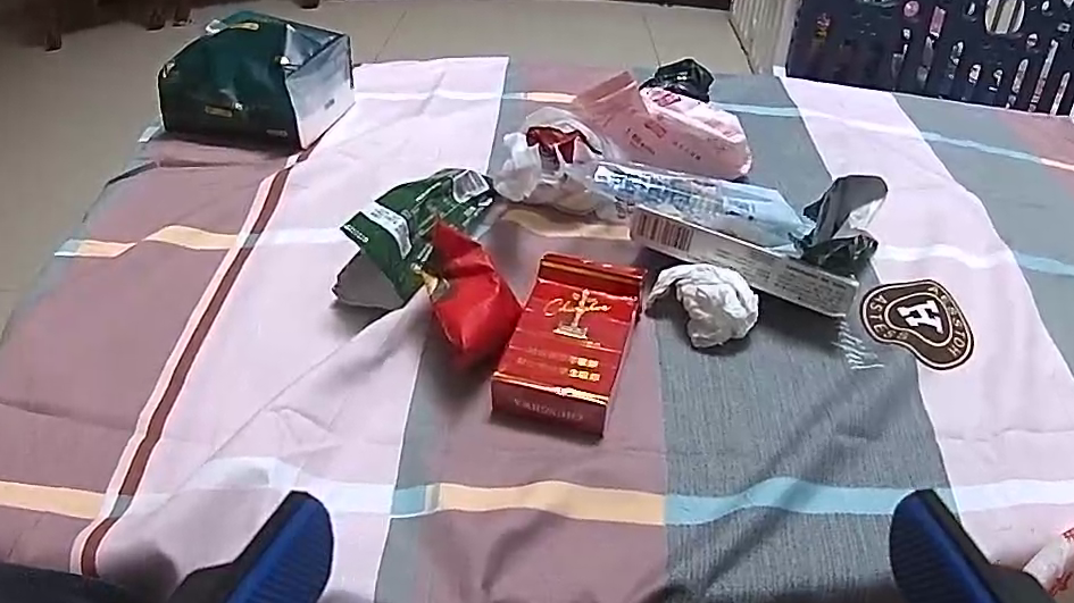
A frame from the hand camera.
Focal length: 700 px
Work out how far the crumpled white tissue near <706, 304> is from the red cigarette box near <566, 333>. Tell me briefly.

Best guess: 3.0 inches.

What's the camera's distance to the green tissue box near <257, 75>? Tell me briefly.

The green tissue box near <257, 75> sits about 18.7 inches away.

Which is farther from the spot the photo was taken from, the red wrapper or the pink pack? Tell me briefly.

The pink pack is farther.

How wide is the red cigarette box near <566, 333> from the gripper's point of view? Tell me briefly.

Something like 2.2 inches.

Find the distance between the checked tablecloth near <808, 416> and the long white box near <751, 257>. Tell me briefly.

Close to 3.7 inches.

